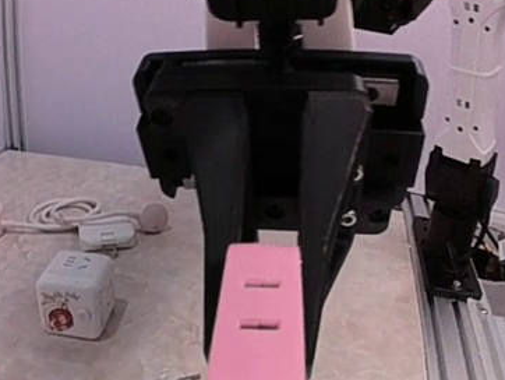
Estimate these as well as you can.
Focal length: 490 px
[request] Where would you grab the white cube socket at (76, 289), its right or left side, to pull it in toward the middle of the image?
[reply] Right.
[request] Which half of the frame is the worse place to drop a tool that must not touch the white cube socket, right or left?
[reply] Left.
